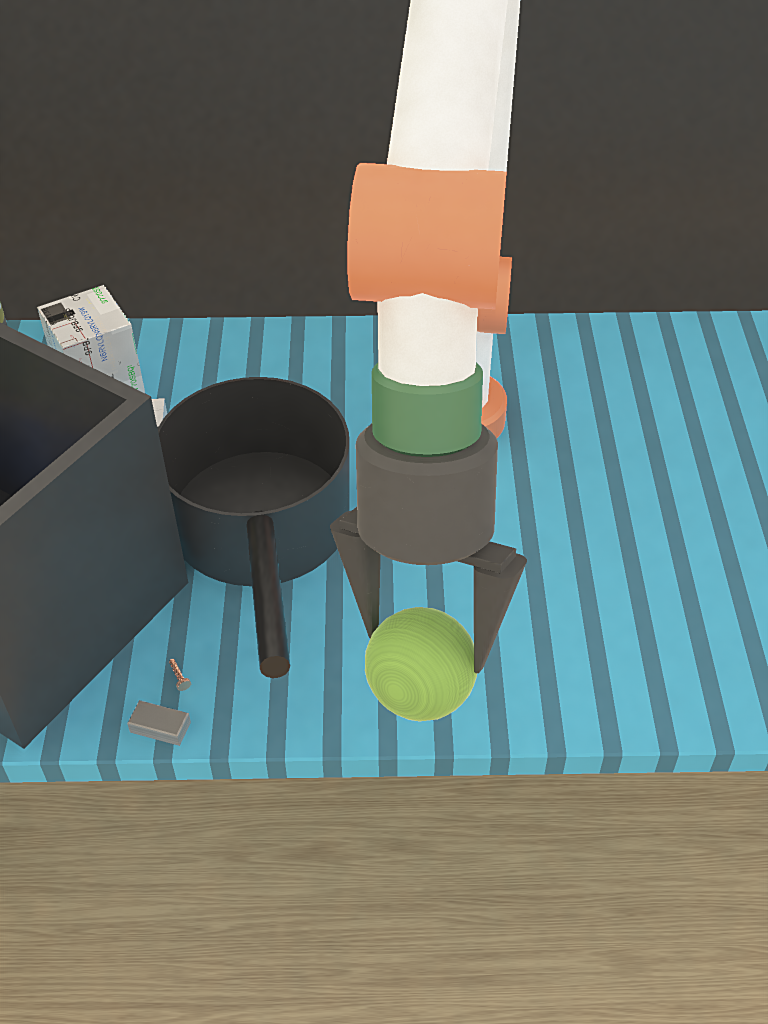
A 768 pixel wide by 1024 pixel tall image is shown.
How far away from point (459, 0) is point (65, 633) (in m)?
0.548

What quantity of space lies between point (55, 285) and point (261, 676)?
2.460ft

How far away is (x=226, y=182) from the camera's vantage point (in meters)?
1.408

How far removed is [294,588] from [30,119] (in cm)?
67.1

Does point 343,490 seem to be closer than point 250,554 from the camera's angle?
No

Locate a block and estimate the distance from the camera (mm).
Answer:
[159,722], 935 mm

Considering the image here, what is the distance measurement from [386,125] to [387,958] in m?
1.066

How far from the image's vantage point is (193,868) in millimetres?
1691

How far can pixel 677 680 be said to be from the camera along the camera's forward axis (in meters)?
0.977

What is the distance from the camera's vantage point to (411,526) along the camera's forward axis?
0.637m

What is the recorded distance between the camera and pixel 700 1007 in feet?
5.115

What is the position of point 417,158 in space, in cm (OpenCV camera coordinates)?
(1.6, -17.3, 58.5)

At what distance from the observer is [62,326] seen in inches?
44.79

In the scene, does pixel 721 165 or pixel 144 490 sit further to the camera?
pixel 721 165

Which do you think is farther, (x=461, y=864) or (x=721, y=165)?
(x=461, y=864)

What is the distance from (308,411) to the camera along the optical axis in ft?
3.591

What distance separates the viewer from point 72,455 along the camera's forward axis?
0.844 m

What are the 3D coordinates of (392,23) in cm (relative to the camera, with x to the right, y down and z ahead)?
(0.9, -51.8, 126.8)

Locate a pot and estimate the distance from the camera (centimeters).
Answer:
(251, 471), 113.3 centimeters
